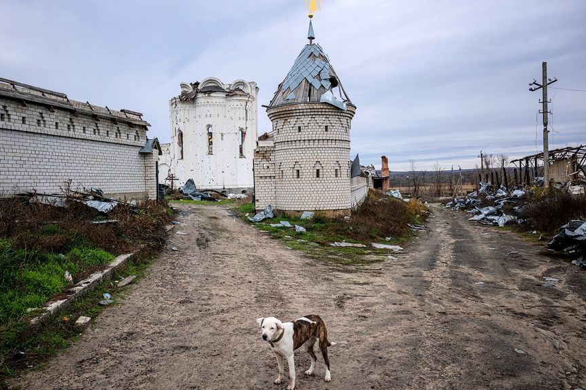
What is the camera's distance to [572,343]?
5.20m

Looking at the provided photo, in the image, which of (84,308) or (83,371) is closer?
(83,371)

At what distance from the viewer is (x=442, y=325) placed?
5.81 m

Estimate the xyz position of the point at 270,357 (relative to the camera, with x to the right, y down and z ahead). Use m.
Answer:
(-0.29, 2.07, 4.70)

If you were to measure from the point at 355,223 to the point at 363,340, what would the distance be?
10.3 metres

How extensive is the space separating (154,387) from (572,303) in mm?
7248

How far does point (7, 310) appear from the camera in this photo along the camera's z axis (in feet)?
17.1

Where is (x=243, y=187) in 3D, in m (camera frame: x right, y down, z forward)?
(-4.42, -0.72, 32.72)

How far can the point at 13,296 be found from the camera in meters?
5.54

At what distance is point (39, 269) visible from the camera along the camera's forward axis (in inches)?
255

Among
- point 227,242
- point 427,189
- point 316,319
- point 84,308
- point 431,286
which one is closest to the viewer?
point 316,319

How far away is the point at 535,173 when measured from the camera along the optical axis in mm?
27485

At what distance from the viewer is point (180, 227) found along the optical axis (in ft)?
46.3

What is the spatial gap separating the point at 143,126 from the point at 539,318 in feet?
55.3

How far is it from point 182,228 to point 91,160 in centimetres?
469

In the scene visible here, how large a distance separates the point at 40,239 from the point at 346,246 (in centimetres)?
902

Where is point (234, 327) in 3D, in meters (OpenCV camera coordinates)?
(-0.91, 2.04, 5.68)

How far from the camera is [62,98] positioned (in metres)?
13.5

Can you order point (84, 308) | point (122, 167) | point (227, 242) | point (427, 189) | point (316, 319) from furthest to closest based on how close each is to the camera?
1. point (427, 189)
2. point (122, 167)
3. point (227, 242)
4. point (84, 308)
5. point (316, 319)

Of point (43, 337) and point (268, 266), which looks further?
point (268, 266)

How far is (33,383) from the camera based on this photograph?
408 centimetres

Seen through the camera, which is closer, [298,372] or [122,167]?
[298,372]

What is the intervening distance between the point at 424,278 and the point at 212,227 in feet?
28.3
